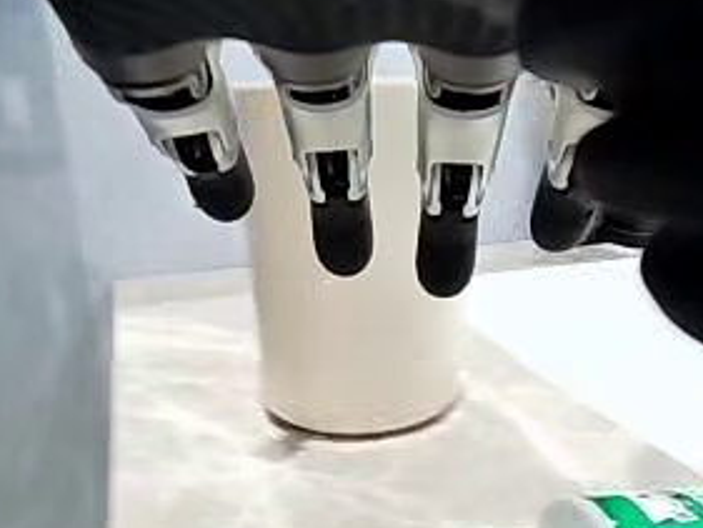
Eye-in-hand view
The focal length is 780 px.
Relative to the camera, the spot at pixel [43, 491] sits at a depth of 21.7 inches.
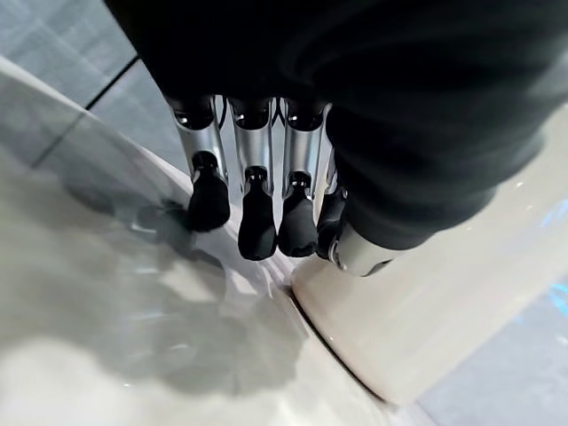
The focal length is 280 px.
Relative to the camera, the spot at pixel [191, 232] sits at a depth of 4.6 inches.
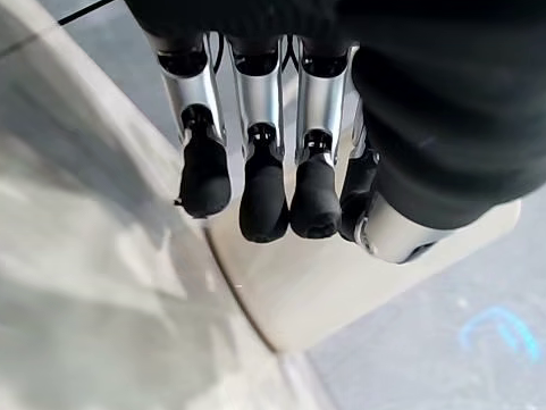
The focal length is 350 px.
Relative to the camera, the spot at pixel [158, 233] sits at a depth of 3.9 inches.
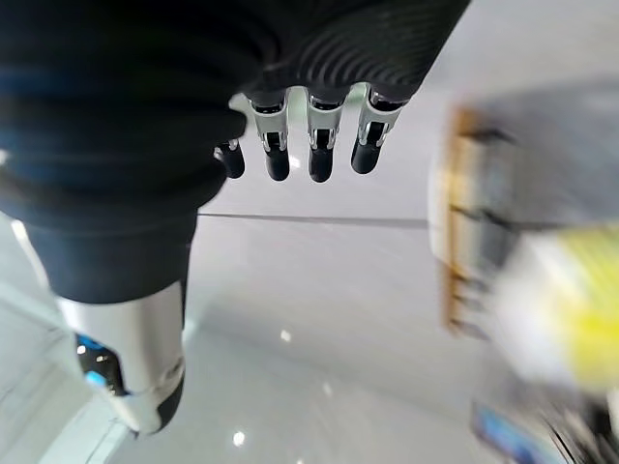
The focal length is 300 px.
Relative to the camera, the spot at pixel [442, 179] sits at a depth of 12.9 inches.
